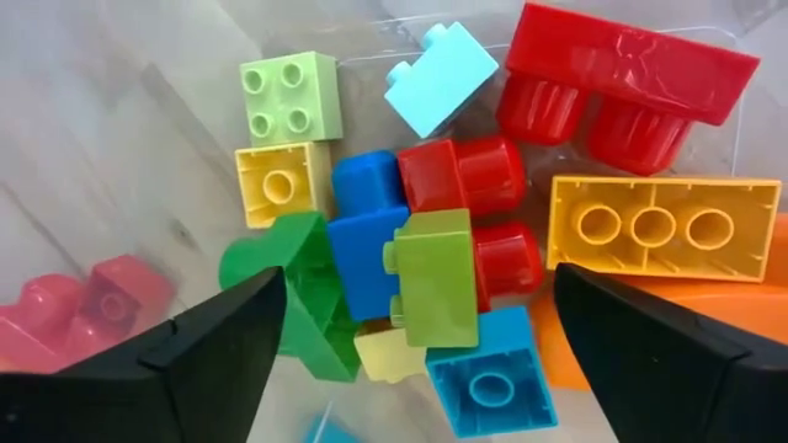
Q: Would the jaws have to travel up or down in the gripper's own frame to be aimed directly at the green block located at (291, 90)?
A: up
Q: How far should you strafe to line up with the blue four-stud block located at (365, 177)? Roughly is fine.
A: left by 0.02 meters
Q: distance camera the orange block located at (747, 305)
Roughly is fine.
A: approximately 0.12 meters
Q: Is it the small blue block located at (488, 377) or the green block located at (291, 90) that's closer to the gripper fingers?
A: the small blue block
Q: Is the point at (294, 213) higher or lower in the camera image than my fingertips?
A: higher
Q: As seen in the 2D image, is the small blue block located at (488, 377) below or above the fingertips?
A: below
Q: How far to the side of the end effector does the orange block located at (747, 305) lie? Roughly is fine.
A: right by 0.10 meters
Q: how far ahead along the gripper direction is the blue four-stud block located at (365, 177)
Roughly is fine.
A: approximately 0.04 meters
